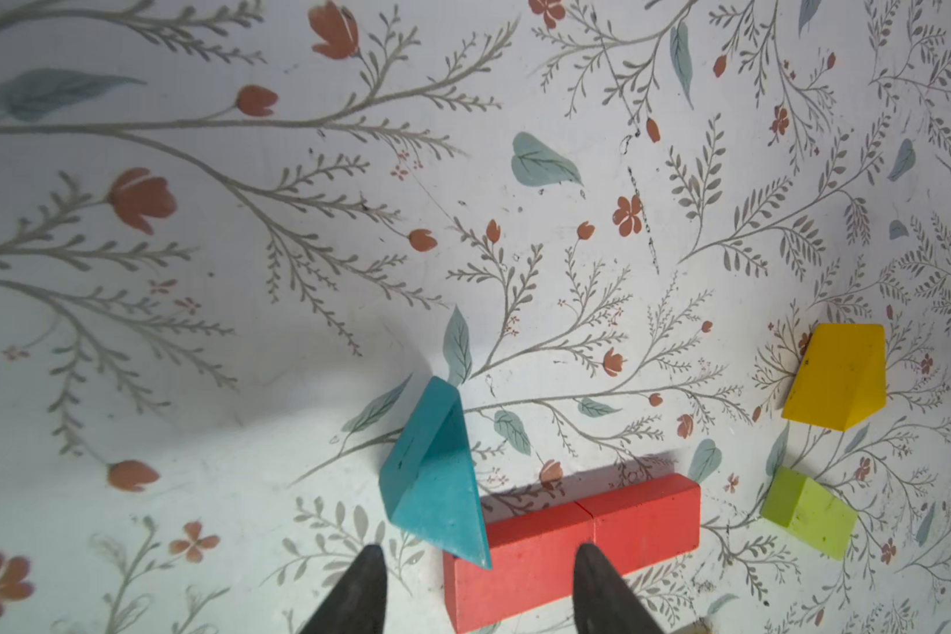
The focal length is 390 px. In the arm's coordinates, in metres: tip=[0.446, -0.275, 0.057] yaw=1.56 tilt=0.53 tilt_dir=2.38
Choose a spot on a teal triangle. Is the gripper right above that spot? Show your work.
Teal triangle: pixel (429, 483)
Where the gripper would land: (456, 514)
Gap right in the picture ≈ -0.009 m
Gap up in the picture ≈ 0.011 m
Picture right, in the arm's axes = (cos(yaw), sin(yaw)) = (cos(1.56), sin(1.56)) = (0.011, 1.000)
Picture up, in the arm's axes = (-sin(yaw), cos(yaw)) = (-1.000, 0.011)
Move = gap right × picture right + gap up × picture up = -0.009 × (0.011, 1.000) + 0.011 × (-1.000, 0.011) = (-0.011, -0.009) m
Target = tip + move = (0.446, -0.275) + (-0.011, -0.009) = (0.435, -0.284) m
Length of the move = √((-0.011)² + (-0.009)²) = 0.014 m
Lined up (within 0.02 m)? 0.014 < 0.02, so yes
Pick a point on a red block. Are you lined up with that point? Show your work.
Red block: pixel (649, 515)
Where the gripper would land: (456, 514)
Gap right in the picture ≈ 0.090 m
Gap up in the picture ≈ -0.025 m
Picture right, in the arm's axes = (cos(yaw), sin(yaw)) = (cos(1.56), sin(1.56)) = (0.011, 1.000)
Picture up, in the arm's axes = (-sin(yaw), cos(yaw)) = (-1.000, 0.011)
Move = gap right × picture right + gap up × picture up = 0.090 × (0.011, 1.000) + (-0.025) × (-1.000, 0.011) = (0.026, 0.090) m
Target = tip + move = (0.446, -0.275) + (0.026, 0.090) = (0.472, -0.185) m
Length of the move = √(0.026² + 0.090²) = 0.094 m
Lined up (within 0.02 m)? 0.094 ≥ 0.02, so no
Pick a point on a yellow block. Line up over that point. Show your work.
Yellow block: pixel (838, 392)
Where the gripper would land: (456, 514)
Gap right in the picture ≈ 0.203 m
Gap up in the picture ≈ 0.018 m
Picture right, in the arm's axes = (cos(yaw), sin(yaw)) = (cos(1.56), sin(1.56)) = (0.011, 1.000)
Picture up, in the arm's axes = (-sin(yaw), cos(yaw)) = (-1.000, 0.011)
Move = gap right × picture right + gap up × picture up = 0.203 × (0.011, 1.000) + 0.018 × (-1.000, 0.011) = (-0.016, 0.203) m
Target = tip + move = (0.446, -0.275) + (-0.016, 0.203) = (0.430, -0.072) m
Length of the move = √((-0.016)² + 0.203²) = 0.204 m
Already lined up (within 0.02 m)? 0.204 ≥ 0.02, so no
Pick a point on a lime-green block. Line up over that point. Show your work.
Lime-green block: pixel (803, 508)
Where the gripper would land: (456, 514)
Gap right in the picture ≈ 0.197 m
Gap up in the picture ≈ -0.042 m
Picture right, in the arm's axes = (cos(yaw), sin(yaw)) = (cos(1.56), sin(1.56)) = (0.011, 1.000)
Picture up, in the arm's axes = (-sin(yaw), cos(yaw)) = (-1.000, 0.011)
Move = gap right × picture right + gap up × picture up = 0.197 × (0.011, 1.000) + (-0.042) × (-1.000, 0.011) = (0.044, 0.197) m
Target = tip + move = (0.446, -0.275) + (0.044, 0.197) = (0.490, -0.078) m
Length of the move = √(0.044² + 0.197²) = 0.202 m
Already lined up (within 0.02 m)? 0.202 ≥ 0.02, so no
